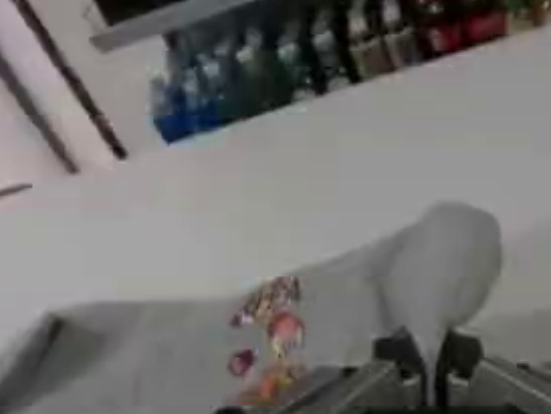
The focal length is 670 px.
Depth of point (469,172) from the viewer (metres)? A rough figure will do.
0.4 m.
between point (277,360) and point (356,71) which is further from camera
Point (356,71).
Tell me how far it is between point (190,77) and point (469,172). (Unit: metres) A rough figure will do.
1.1 m.
